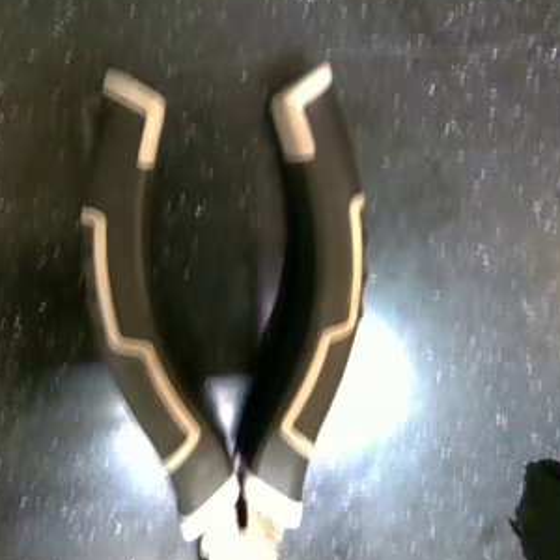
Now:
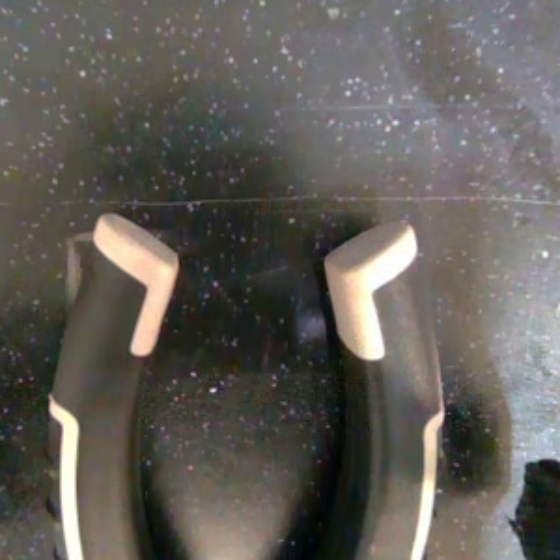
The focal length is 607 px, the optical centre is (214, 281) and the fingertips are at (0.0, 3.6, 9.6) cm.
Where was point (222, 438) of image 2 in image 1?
[208, 248]
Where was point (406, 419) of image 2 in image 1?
[335, 200]
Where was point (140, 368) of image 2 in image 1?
[145, 183]
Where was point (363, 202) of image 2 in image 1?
[294, 57]
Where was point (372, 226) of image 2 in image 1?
[301, 72]
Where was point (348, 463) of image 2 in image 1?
[301, 255]
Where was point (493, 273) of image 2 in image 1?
[396, 104]
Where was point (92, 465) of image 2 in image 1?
[118, 251]
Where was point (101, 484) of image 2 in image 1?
[125, 266]
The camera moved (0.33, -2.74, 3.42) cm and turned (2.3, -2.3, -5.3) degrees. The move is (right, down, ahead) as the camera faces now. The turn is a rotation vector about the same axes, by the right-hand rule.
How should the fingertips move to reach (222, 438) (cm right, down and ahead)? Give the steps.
Match in image 1: (208, 248)
Lens distortion: small
With the camera's turn undone = (208, 248) rotated by (-2.3, 2.3, 5.3) degrees = (234, 273)
Parallax in y = 273 − 438 = -165 px
Pixels from centre = 273 − 281 = -8 px
Depth = (focal length × move down − pixels from centre × move ahead) ÷ parallax = (607 × (-2.74) − (-8) × 3.42) ÷ (-165) = (-1663.18 − (-27.36)) ÷ (-165) = -1635.82 ÷ (-165) = 9.9 cm
Right of the camera = (x − centre x) × depth ÷ focal length = (222 − 214) × 9.9 ÷ 607 = 0.1 cm
Down from the camera = (y − centre y) × depth ÷ focal length = (438 − 281) × 9.9 ÷ 607 = 2.6 cm
Offset = (right, down, depth) − fingertips = (0.1, 2.6, 9.9) − (0.0, 3.6, 9.6) = (0.1, -1.0, 0.3) cm
Between the fingers? maybe
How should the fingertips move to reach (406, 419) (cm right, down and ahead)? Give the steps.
Match in image 1: (335, 200)
Lens distortion: small
With the camera's turn undone = (335, 200) rotated by (-2.3, 2.3, 5.3) degrees = (366, 237)
Parallax in y = 237 − 419 = -182 px
Pixels from centre = 237 − 281 = -44 px
Depth = (focal length × move down − pixels from centre × move ahead) ÷ parallax = (607 × (-2.74) − (-44) × 3.42) ÷ (-182) = (-1663.18 − (-150.48)) ÷ (-182) = -1512.7 ÷ (-182) = 8.3 cm
Right of the camera = (x − centre x) × depth ÷ focal length = (406 − 214) × 8.3 ÷ 607 = 2.6 cm
Down from the camera = (y − centre y) × depth ÷ focal length = (419 − 281) × 8.3 ÷ 607 = 1.9 cm
Offset = (right, down, depth) − fingertips = (2.6, 1.9, 8.3) − (0.0, 3.6, 9.6) = (2.6, -1.7, -1.3) cm
Between the fingers? no
